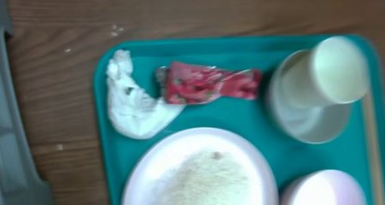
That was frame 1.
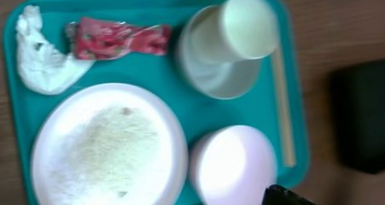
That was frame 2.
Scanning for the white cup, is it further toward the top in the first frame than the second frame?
No.

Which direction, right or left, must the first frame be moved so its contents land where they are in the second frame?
Left.

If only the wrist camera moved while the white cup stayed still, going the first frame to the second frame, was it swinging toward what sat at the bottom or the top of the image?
The bottom.

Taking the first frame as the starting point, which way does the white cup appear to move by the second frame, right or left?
Left.

